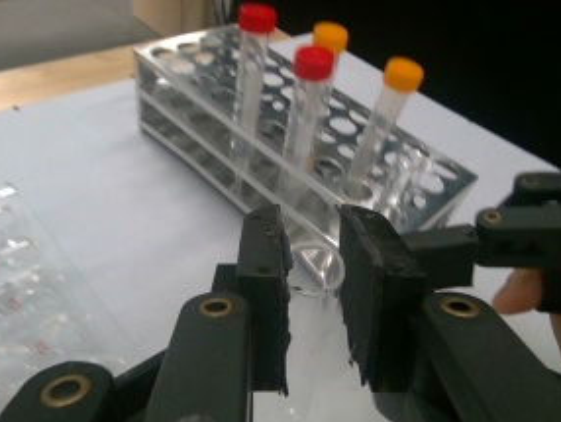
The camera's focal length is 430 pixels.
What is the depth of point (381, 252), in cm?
8.7
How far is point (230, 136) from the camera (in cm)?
30.7
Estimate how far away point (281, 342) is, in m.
0.084
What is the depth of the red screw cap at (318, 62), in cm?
22.1
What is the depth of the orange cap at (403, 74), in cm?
23.8
